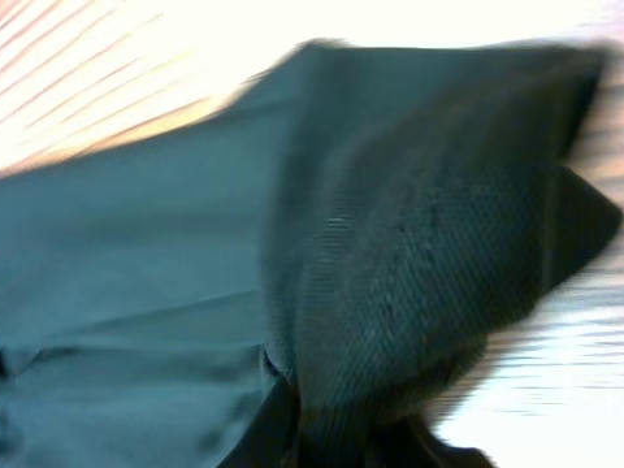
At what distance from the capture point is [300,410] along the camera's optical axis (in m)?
0.07

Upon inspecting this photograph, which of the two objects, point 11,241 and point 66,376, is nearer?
point 11,241

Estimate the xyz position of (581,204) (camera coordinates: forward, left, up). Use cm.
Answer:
(13.2, -8.8, 0.9)

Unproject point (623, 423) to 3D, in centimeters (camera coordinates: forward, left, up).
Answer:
(15.9, -12.2, -7.4)

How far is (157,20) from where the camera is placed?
177 millimetres

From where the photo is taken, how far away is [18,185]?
234 millimetres

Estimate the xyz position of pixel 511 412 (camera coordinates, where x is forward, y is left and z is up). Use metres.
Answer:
(0.176, -0.086, -0.077)

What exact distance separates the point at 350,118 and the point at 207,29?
7.1 centimetres

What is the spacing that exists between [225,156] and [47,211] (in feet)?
0.39

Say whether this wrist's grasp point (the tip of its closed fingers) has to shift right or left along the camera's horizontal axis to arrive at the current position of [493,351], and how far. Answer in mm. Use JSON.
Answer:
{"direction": "right", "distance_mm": 71}

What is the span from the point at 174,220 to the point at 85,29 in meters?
0.09

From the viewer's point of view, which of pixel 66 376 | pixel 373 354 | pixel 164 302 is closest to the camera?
pixel 373 354

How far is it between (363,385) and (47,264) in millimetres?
226

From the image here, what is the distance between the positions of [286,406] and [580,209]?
0.12m

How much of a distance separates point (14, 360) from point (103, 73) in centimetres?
21.4

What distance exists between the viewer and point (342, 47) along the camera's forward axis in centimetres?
15.0

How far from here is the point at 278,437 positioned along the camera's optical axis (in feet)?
0.20

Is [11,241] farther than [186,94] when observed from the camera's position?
Yes

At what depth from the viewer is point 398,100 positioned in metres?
0.14

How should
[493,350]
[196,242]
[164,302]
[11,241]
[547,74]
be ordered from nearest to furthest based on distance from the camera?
[547,74]
[493,350]
[196,242]
[164,302]
[11,241]

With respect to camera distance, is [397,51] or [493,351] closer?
[397,51]

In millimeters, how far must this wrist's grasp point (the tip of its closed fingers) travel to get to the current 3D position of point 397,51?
111

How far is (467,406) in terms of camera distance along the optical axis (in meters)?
0.18

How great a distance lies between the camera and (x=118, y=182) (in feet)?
0.67

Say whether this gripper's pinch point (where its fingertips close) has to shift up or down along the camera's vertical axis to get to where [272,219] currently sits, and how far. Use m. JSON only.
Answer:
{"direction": "up", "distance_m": 0.041}

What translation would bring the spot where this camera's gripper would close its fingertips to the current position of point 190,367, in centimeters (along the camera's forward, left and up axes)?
(13.0, 6.8, -3.6)

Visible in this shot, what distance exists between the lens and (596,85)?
0.12m
